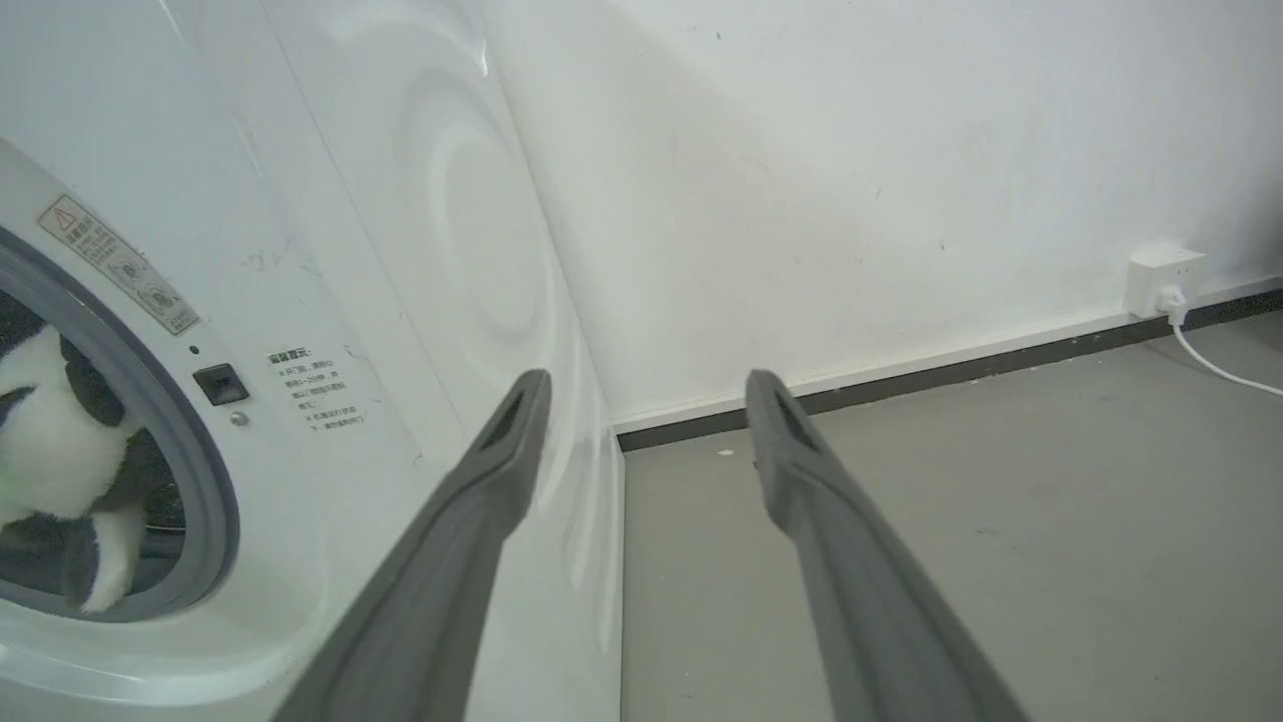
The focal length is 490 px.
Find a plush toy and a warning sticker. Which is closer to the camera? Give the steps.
Plush toy: pixel (86, 422), depth ≈ 26.7 cm
Warning sticker: pixel (309, 377), depth ≈ 24.1 cm
Depths: 24.1 < 26.7
Closer to the camera: warning sticker
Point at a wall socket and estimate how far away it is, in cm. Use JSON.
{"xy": [1165, 267], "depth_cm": 70.6}
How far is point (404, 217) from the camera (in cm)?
30.5
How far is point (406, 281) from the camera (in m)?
0.291
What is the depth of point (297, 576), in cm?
33.6
